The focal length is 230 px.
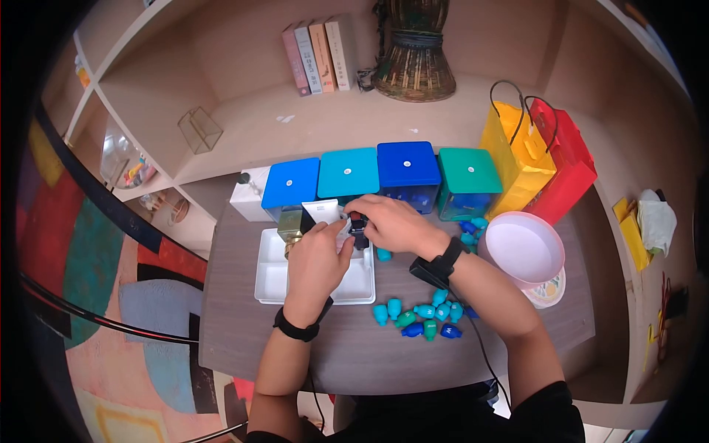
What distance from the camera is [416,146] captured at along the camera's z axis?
464mm

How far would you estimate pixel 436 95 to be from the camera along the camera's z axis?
616 mm

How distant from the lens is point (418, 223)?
1.088 ft

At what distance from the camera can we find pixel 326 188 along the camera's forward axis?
437 millimetres

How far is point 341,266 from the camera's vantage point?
1.045ft

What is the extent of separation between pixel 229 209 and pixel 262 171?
0.218 meters

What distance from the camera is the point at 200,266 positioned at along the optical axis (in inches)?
31.39

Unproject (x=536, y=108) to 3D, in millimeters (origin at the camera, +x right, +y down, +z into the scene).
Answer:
(380, -259, 345)

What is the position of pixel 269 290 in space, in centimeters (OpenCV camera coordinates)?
(-22.0, 14.7, 47.5)

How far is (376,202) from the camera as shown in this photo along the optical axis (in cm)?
35.4

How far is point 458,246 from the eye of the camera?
310 mm

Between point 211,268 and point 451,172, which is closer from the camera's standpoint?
point 451,172

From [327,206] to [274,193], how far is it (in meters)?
0.152

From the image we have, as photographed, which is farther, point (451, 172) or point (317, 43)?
point (317, 43)

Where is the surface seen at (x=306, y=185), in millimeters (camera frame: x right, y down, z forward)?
(-117, -82, 446)

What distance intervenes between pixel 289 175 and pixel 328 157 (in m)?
0.093

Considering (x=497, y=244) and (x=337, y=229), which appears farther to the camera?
(x=497, y=244)

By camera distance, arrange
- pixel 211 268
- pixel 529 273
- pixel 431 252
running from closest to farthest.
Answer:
pixel 431 252 → pixel 529 273 → pixel 211 268

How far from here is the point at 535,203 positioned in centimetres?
38.1

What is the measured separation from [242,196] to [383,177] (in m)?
0.323

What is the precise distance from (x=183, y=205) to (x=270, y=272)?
1.437 m

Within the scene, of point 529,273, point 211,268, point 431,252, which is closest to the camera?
point 431,252

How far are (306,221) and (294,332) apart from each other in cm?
21.2
